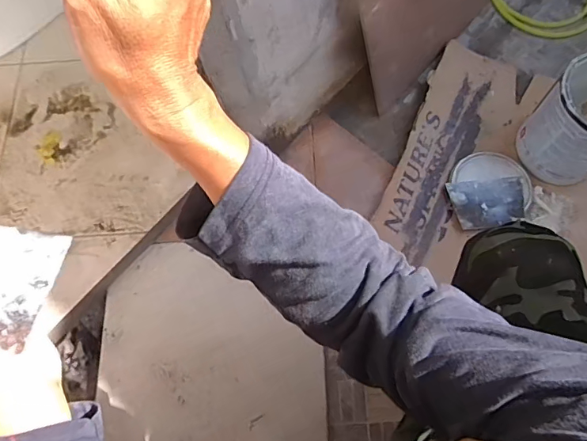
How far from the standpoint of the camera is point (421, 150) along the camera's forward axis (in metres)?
0.92

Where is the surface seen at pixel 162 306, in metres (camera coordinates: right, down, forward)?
(-0.245, 0.162, 0.879)

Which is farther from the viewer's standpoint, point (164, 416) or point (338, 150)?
point (338, 150)

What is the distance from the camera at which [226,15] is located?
0.55 metres

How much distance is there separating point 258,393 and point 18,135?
755 millimetres

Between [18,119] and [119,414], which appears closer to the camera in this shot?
[119,414]

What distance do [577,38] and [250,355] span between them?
103.9cm

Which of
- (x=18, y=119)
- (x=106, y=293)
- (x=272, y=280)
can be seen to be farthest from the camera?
(x=18, y=119)

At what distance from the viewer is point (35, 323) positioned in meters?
0.39

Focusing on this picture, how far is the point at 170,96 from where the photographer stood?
0.881 feet

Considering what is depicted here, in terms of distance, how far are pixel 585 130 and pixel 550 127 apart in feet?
0.25

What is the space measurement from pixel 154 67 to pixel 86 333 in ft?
2.49

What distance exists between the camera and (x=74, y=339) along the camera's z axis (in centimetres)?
87.2

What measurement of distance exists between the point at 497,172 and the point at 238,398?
66.3 centimetres

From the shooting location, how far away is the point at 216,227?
12.73 inches

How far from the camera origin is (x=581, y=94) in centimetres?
84.4

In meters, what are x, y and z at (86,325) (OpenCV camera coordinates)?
(-0.386, 0.196, 0.885)

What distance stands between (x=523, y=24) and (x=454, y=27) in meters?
0.21

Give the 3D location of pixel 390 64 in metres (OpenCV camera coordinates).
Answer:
(0.198, -0.318, 0.891)

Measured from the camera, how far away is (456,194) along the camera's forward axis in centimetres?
88.0

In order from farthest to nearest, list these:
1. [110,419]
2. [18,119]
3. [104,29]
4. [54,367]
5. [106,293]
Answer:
1. [18,119]
2. [106,293]
3. [110,419]
4. [54,367]
5. [104,29]

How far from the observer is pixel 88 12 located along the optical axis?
23.1cm

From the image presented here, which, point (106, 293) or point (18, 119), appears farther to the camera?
point (18, 119)
